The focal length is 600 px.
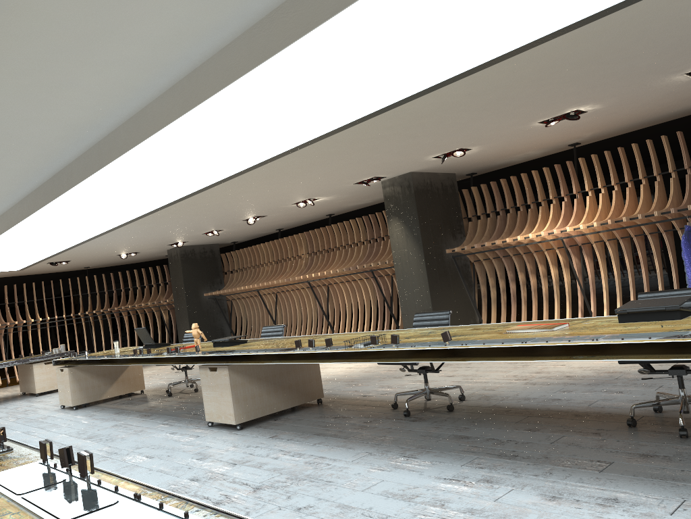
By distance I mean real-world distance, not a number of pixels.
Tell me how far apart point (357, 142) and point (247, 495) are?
4.02m

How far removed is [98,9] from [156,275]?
760 inches

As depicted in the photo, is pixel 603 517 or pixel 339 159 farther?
pixel 339 159

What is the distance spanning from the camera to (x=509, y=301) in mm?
17226

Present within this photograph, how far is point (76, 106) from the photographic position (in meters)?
4.28

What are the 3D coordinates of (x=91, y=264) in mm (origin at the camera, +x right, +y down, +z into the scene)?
(-6716, 406, 15816)

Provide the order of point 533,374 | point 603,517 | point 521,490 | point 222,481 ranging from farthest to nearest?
point 533,374
point 222,481
point 521,490
point 603,517

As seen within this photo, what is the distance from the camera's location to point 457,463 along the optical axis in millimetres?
3810

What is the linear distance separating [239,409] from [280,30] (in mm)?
3802

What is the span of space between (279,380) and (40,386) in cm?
761

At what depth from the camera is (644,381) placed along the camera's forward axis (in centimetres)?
528

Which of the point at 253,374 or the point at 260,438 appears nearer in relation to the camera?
the point at 260,438

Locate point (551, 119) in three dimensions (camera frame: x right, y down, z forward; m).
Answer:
(2.40, -1.50, 6.97)

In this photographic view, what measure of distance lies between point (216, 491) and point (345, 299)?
27.9 feet

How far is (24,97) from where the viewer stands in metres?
3.98

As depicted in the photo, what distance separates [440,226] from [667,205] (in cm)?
315

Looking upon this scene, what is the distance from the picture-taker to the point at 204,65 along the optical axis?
384 centimetres

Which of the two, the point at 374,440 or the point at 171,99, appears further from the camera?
the point at 374,440

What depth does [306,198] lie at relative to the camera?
1008cm

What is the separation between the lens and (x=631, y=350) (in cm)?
313

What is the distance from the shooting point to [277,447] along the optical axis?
4881 millimetres

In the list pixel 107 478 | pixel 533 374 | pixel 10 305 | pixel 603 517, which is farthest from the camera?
pixel 10 305

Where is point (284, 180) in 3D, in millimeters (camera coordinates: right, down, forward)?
(-841, -941, 8240)
